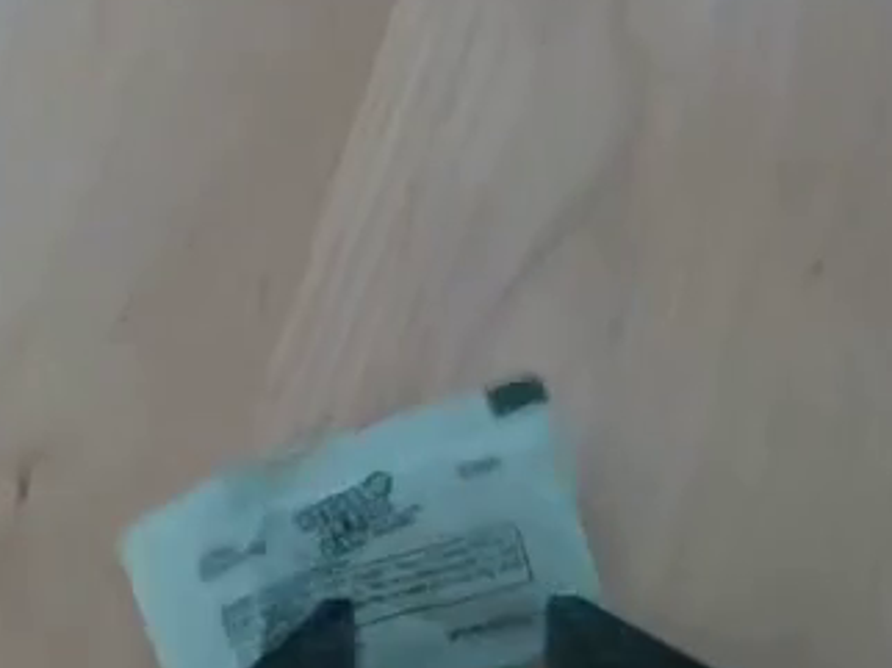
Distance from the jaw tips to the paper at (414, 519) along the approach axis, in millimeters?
10 mm.
